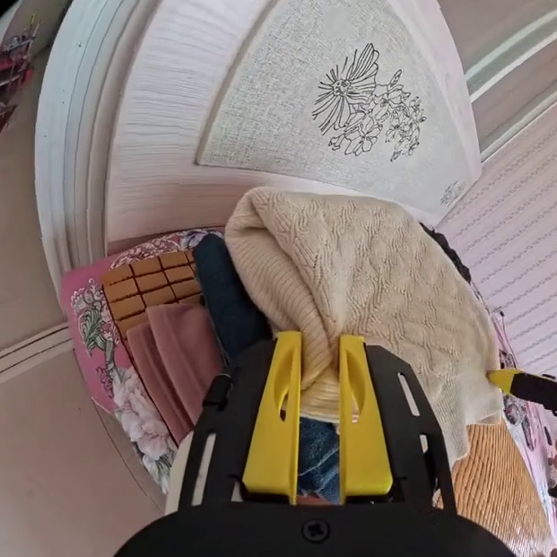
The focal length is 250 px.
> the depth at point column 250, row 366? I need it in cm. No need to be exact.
9
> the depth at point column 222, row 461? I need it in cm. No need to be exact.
6
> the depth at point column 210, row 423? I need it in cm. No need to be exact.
7
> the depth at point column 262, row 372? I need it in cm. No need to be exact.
9
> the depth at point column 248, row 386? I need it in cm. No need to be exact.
9
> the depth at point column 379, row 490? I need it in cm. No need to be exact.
5
